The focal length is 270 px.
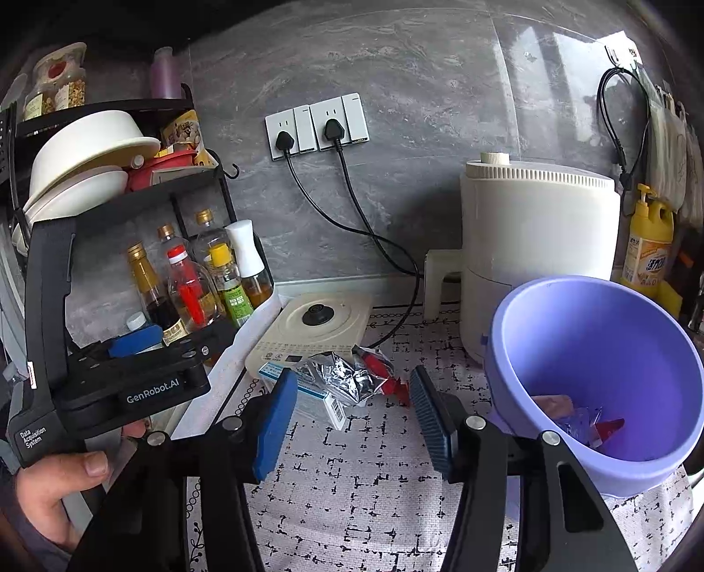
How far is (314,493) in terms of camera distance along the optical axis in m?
0.23

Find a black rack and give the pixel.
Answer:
(110, 211)

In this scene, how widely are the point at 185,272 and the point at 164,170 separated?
0.17 m

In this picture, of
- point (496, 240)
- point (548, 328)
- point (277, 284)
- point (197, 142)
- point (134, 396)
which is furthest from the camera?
point (277, 284)

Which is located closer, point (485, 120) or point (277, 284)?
point (485, 120)

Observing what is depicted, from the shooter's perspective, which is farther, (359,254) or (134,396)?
(359,254)

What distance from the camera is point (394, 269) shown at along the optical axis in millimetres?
503

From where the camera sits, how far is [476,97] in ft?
1.02

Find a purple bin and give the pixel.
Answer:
[594,374]

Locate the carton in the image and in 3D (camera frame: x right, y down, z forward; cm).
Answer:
(317, 398), at (-3.6, 10.1, 26.8)

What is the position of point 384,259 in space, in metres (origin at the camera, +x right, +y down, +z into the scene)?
(0.061, -0.079, 0.499)

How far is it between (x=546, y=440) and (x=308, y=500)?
0.25m

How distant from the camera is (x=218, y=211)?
0.50 m

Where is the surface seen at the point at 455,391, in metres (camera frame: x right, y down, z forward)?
(0.129, 0.112, 0.308)

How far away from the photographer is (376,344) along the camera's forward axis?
401 millimetres

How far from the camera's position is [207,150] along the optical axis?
1.359 feet

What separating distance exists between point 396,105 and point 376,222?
21.4 centimetres

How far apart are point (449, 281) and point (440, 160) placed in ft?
0.72

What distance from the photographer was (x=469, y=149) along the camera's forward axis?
36.5 cm

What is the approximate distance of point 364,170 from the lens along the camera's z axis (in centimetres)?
42.1

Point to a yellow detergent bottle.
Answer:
[649, 247]
